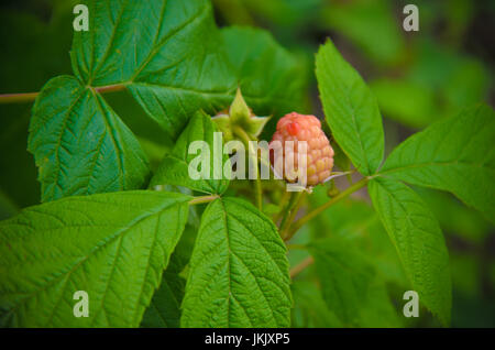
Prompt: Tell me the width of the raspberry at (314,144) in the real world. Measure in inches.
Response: 0.6 inches

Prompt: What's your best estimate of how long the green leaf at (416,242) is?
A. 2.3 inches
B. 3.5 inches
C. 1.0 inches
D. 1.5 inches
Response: D. 1.5 inches

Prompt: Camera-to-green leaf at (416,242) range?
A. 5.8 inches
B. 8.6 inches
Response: A. 5.8 inches

